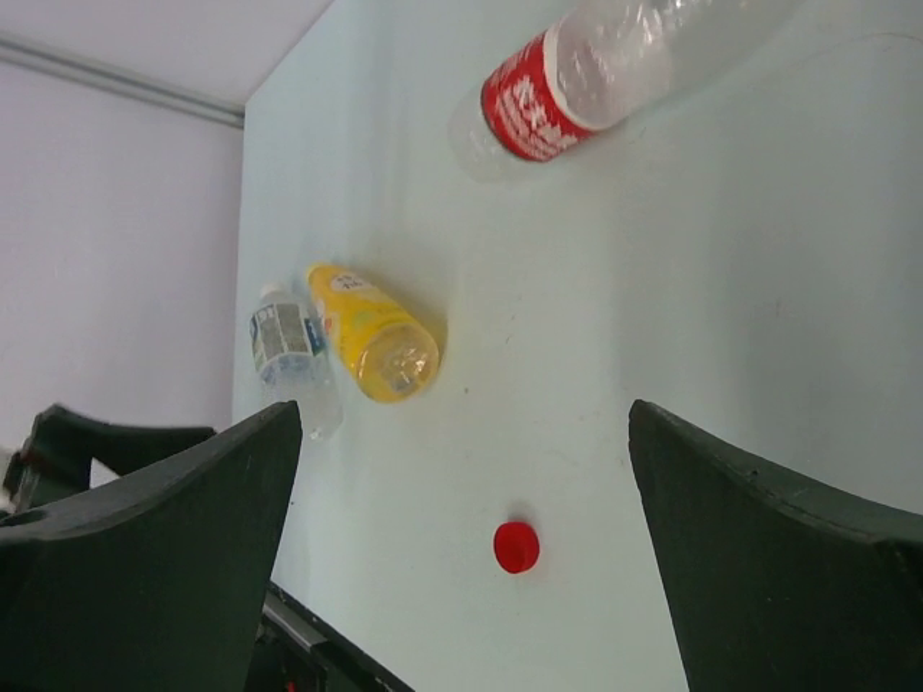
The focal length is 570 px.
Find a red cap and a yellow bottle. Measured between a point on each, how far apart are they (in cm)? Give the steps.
Red cap: pixel (517, 548), depth ≈ 36.2 cm
Yellow bottle: pixel (385, 349), depth ≈ 41.9 cm
Gap across the image ≈ 15.8 cm
Depth gap = 41.9 − 36.2 = 5.7 cm
Distance = √(gap across the image² + depth gap²) = √(15.8² + 5.7²) = 16.8 cm
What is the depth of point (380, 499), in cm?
51.8
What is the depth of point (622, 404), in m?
0.317
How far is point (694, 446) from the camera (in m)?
0.108
